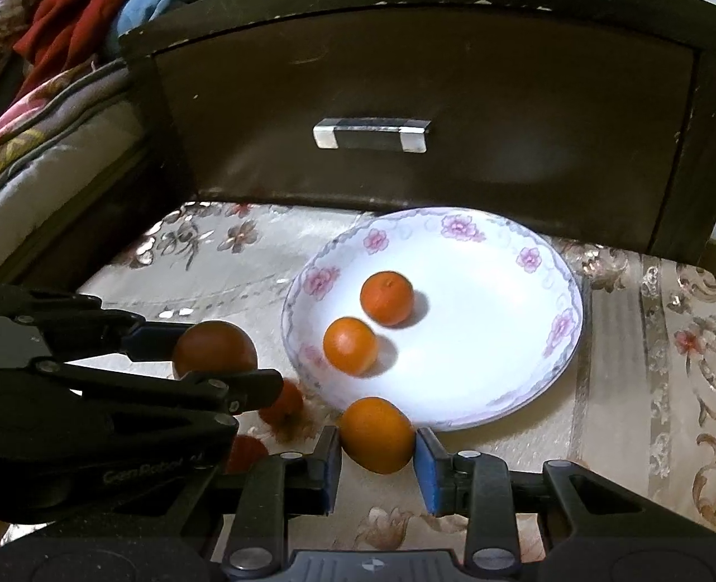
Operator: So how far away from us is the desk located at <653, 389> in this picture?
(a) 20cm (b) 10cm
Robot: a
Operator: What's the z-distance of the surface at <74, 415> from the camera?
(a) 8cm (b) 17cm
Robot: a
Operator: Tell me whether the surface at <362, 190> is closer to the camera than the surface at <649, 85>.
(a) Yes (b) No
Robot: b
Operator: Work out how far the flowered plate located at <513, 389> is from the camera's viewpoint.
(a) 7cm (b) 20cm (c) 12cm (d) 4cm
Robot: b
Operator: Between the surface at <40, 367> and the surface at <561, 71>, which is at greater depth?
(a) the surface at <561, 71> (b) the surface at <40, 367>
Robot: a
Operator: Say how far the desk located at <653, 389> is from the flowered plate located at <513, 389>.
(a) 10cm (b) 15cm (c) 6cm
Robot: a
